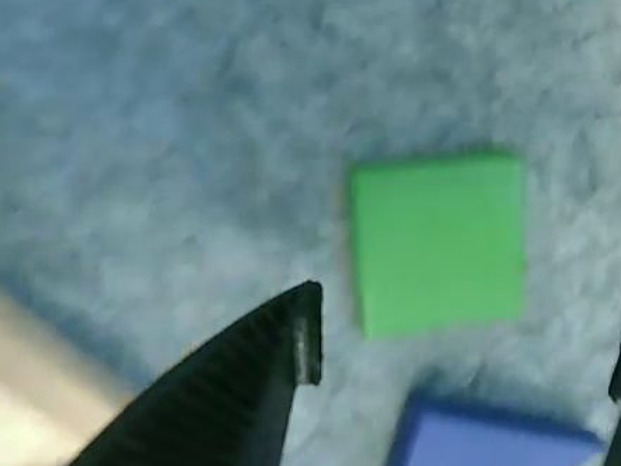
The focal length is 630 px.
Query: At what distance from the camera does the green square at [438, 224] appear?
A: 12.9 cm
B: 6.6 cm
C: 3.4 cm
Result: A
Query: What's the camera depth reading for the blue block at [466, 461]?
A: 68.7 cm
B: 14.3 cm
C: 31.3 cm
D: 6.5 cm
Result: B
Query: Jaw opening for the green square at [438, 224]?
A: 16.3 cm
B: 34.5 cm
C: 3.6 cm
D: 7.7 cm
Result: C
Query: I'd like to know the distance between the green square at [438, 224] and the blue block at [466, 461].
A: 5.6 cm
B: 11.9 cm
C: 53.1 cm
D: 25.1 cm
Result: A
